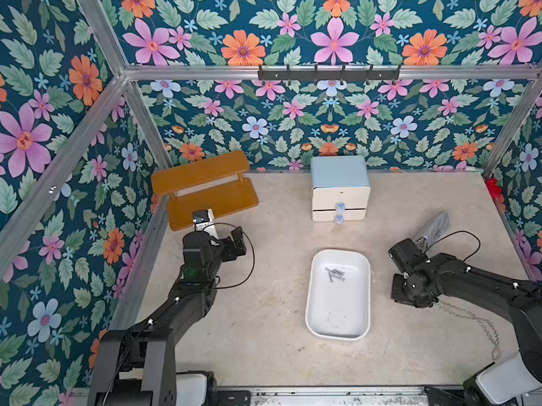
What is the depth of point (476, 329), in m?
0.872
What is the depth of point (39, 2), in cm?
68.8
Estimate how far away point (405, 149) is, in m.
1.190
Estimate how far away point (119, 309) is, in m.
0.954
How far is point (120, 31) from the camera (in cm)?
87.6
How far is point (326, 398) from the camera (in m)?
0.767
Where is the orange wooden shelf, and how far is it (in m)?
(241, 194), 1.161 m
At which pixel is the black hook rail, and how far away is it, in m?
(288, 74), 0.933 m
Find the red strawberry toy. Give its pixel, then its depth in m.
(495, 190), 1.182 m
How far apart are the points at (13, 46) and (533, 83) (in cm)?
125.7
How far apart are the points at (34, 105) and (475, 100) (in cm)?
114.2
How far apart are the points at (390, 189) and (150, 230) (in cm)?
83.7
